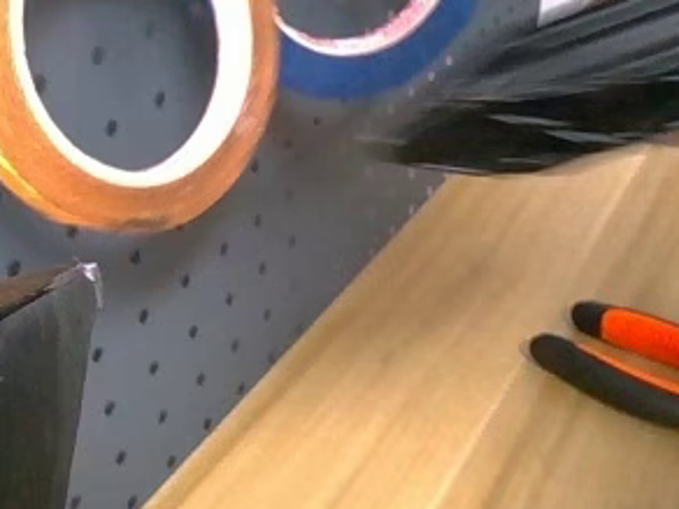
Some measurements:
The distance from the camera to the pliers at column 666, row 345 comes out to 0.41m.
In this image, the depth of the spot at column 143, row 256 is roughly 0.33m.
The additional distance from the camera to the spot at column 615, row 256, beyond the spot at column 329, row 377, is 0.09m.
The Euclidean distance from the pliers at column 666, row 345 to the spot at column 580, row 115 measures 0.30m.
Along the camera's viewing axis, the spot at column 580, row 115 is 0.14m out.
The spot at column 631, row 479 sits 0.37m from the camera.
